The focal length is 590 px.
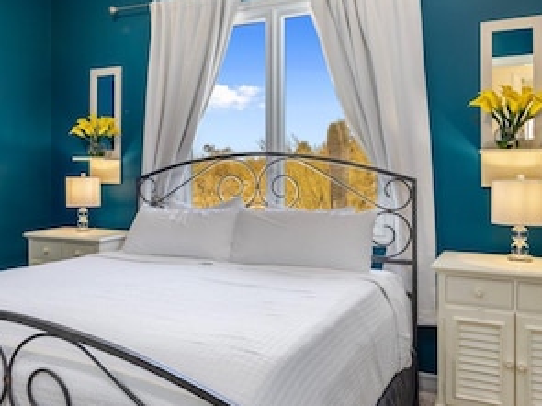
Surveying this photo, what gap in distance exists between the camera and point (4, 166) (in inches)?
175

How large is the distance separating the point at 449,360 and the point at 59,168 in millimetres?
3432

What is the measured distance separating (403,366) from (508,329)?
514 millimetres

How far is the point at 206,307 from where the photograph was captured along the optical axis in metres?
2.26

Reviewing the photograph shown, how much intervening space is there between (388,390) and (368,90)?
72.1 inches

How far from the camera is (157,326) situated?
1941 millimetres

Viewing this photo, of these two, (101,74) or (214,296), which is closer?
(214,296)

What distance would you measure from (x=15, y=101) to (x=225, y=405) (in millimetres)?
3862

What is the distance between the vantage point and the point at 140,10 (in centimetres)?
445

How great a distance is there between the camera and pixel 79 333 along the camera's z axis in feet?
5.74

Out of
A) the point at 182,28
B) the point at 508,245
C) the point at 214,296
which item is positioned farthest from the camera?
the point at 182,28

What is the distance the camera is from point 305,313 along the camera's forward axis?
7.28 ft

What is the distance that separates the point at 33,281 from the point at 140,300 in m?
0.63

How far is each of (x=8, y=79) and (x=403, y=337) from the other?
350cm

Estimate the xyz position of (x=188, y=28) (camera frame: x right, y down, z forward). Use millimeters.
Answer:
(-607, -1262, 4203)

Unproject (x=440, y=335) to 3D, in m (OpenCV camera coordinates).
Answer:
(0.83, 0.66, 3.11)

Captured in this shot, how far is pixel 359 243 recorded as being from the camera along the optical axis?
3.19 m

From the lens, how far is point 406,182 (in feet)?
11.8

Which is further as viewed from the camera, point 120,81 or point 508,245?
point 120,81

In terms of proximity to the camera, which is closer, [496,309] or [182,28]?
[496,309]

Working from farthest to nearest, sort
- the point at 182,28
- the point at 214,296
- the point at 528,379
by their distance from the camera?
1. the point at 182,28
2. the point at 528,379
3. the point at 214,296

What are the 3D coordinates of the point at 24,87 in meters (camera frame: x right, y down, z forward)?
(-2.03, -0.95, 4.63)

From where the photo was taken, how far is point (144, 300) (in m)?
2.34
